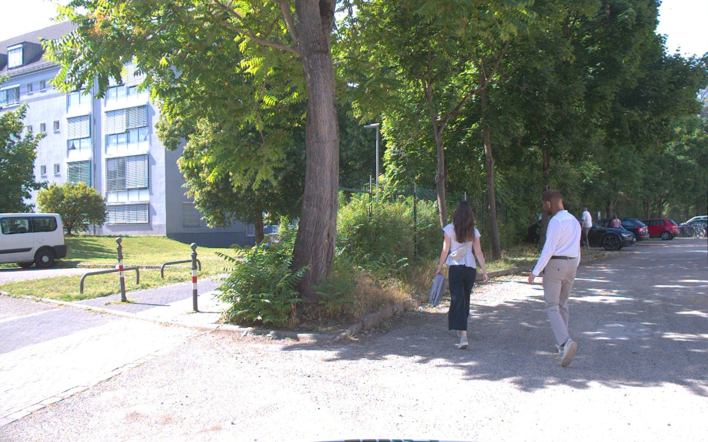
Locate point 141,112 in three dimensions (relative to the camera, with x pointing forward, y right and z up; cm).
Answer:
(3940, -1445, 666)

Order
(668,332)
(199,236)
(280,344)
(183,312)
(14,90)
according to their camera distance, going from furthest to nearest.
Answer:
(14,90) > (199,236) > (183,312) > (668,332) > (280,344)

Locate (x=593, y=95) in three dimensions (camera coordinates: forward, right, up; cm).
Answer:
(1764, 692, 343)

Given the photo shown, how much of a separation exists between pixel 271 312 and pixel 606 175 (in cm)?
3336

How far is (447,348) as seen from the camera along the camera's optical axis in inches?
274

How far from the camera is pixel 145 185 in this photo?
38929 millimetres

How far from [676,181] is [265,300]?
5354cm

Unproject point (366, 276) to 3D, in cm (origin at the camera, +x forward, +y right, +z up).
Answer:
(931, 11, -88)

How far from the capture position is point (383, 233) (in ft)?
38.2

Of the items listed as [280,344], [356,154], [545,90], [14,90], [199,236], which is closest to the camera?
[280,344]

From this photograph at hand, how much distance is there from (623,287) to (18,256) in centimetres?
1957

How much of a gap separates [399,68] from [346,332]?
4.17m

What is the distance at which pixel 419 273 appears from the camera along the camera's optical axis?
40.0 feet

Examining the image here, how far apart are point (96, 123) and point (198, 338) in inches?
1524

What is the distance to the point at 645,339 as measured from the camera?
7.18 meters

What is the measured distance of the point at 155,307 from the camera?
10.0m

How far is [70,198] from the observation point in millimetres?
35475

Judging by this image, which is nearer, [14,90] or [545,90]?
[545,90]

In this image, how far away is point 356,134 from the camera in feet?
76.5

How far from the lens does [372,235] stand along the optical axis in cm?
1117

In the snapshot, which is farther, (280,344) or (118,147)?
(118,147)

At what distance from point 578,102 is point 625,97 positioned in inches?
154

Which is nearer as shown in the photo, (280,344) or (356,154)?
(280,344)
